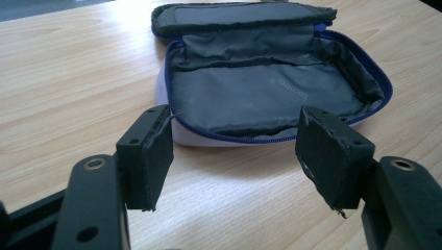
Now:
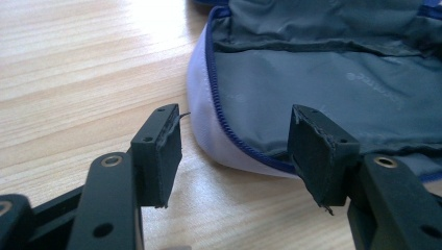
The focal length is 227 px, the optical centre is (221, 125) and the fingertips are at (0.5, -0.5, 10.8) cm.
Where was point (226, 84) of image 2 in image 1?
[183, 93]
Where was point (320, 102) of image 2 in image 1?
[250, 100]
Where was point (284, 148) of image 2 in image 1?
[224, 131]
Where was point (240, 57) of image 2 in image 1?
[193, 74]
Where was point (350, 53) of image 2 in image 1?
[273, 65]
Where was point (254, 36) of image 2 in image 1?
[204, 59]
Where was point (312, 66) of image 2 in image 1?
[245, 76]
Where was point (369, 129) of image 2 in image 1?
[281, 114]
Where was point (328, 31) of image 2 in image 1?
[257, 51]
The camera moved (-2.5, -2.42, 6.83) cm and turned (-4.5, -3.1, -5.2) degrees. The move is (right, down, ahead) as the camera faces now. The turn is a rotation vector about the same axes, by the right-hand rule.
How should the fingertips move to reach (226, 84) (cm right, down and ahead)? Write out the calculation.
In image 1: (183, 93)
Lens distortion: small
Corrected for the turn = (183, 93) rotated by (4.5, 3.1, 5.2) degrees = (199, 72)
Disparity in x = 199 - 226 = -27 px
Pixels from centre = 199 - 221 = -22 px
Depth = (focal length × move right - pixels from centre × move ahead) / disparity = (227 × (-2.5) - (-22) × 6.83) / (-27) = (-567.5 - (-150.26)) / (-27) = -417.24 / (-27) = 15.5 cm
Right of the camera = (x - centre x) × depth / focal length = (226 - 221) × 15.5 / 227 = 0.3 cm
Down from the camera = (y - centre y) × depth / focal length = (84 - 125) × 15.5 / 227 = -2.8 cm
Offset = (right, down, depth) - fingertips = (0.3, -2.8, 15.5) - (0.5, -0.5, 10.8) = (-0.2, -2.3, 4.7) cm
If I closed now, would that point be between the fingertips? no
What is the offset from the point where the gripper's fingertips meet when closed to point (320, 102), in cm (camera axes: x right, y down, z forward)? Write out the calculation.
In image 1: (250, 100)
Lens distortion: small
Corrected for the turn = (250, 100) rotated by (4.5, 3.1, 5.2) degrees = (266, 85)
Disparity in x = 266 - 320 = -54 px
Pixels from centre = 266 - 221 = 45 px
Depth = (focal length × move right - pixels from centre × move ahead) / disparity = (227 × (-2.5) - 45 × 6.83) / (-54) = (-567.5 - 307.35) / (-54) = -874.85 / (-54) = 16.2 cm
Right of the camera = (x - centre x) × depth / focal length = (320 - 221) × 16.2 / 227 = 7.1 cm
Down from the camera = (y - centre y) × depth / focal length = (102 - 125) × 16.2 / 227 = -1.6 cm
Offset = (right, down, depth) - fingertips = (7.1, -1.6, 16.2) - (0.5, -0.5, 10.8) = (6.6, -1.1, 5.4) cm
If I closed now, would that point be between the fingertips? no
